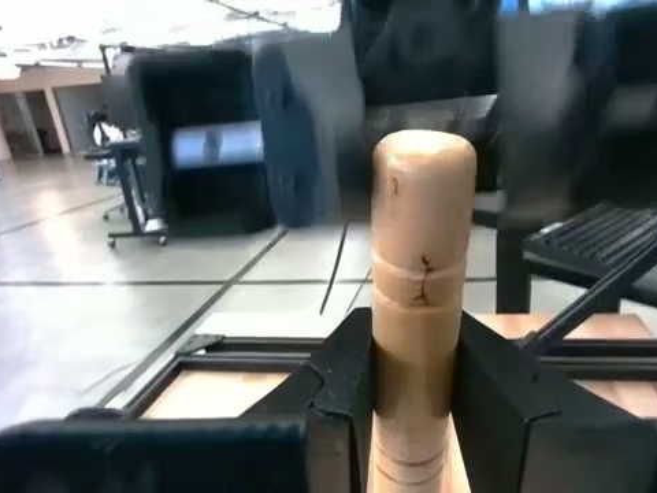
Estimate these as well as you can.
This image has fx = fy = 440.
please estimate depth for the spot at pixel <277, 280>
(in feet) 10.8 ft
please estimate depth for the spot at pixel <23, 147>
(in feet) 19.5 ft
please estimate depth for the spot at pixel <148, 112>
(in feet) 0.5 ft
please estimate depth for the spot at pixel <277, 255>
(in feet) 12.4 ft
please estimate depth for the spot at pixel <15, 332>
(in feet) 9.7 ft
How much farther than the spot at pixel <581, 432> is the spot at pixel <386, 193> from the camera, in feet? 0.1 ft
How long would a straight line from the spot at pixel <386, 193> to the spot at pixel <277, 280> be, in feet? 10.6 ft
